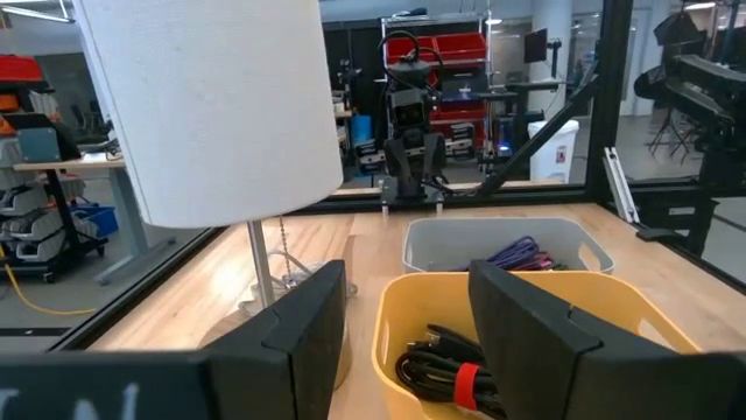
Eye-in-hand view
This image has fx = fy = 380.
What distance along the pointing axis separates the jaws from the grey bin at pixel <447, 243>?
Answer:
346mm.
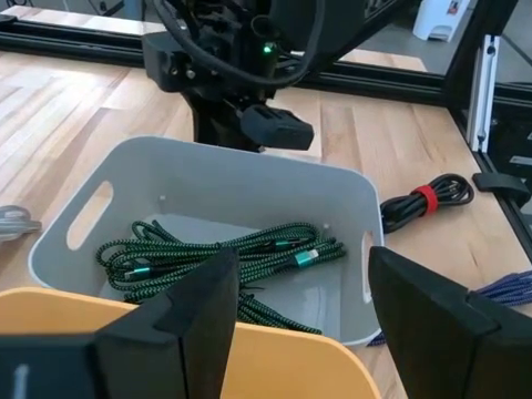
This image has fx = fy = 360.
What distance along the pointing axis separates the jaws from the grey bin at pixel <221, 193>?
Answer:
187mm.
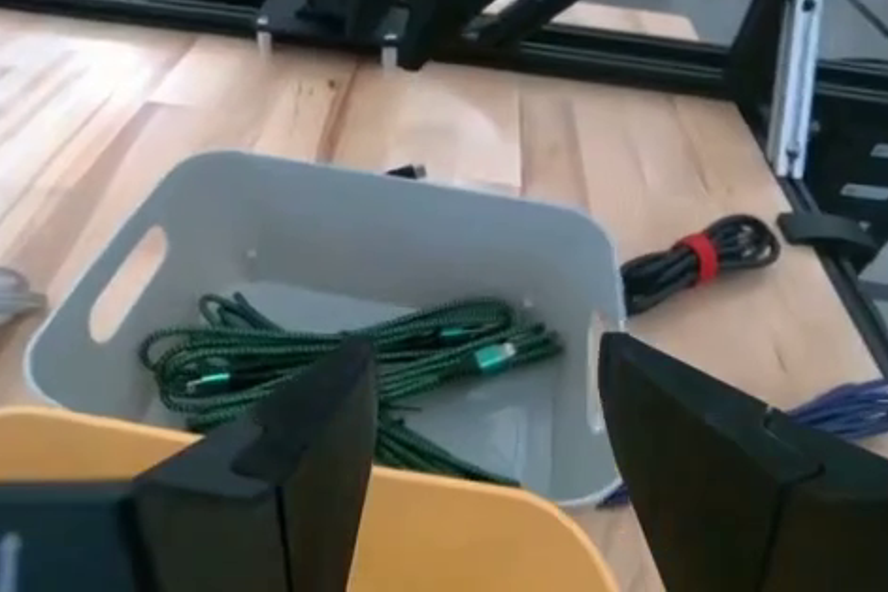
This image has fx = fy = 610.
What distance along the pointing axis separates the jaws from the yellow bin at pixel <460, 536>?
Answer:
49mm.
